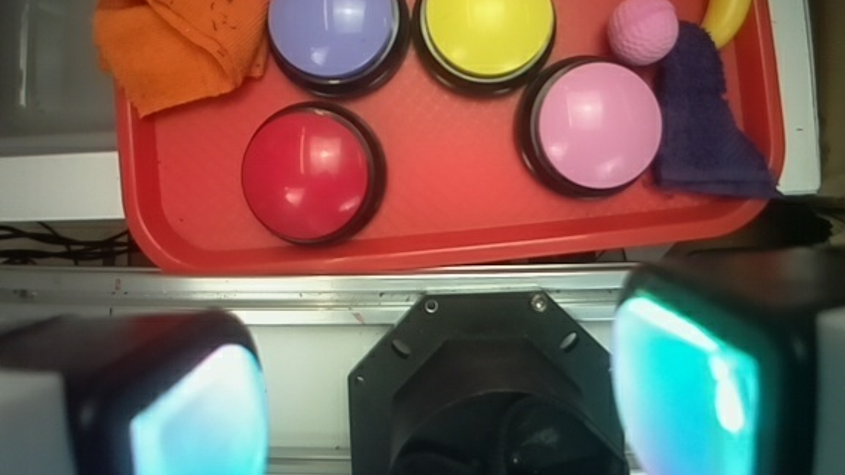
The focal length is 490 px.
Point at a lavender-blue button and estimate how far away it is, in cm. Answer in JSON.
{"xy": [336, 19], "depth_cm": 26.4}
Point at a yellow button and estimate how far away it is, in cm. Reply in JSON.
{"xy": [486, 19], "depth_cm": 26.5}
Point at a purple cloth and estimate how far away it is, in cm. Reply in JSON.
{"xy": [700, 122], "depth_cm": 28.9}
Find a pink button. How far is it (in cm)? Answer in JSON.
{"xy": [593, 123], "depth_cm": 26.9}
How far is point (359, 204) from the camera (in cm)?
27.4
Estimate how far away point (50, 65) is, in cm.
29.9
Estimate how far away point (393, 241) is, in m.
0.296
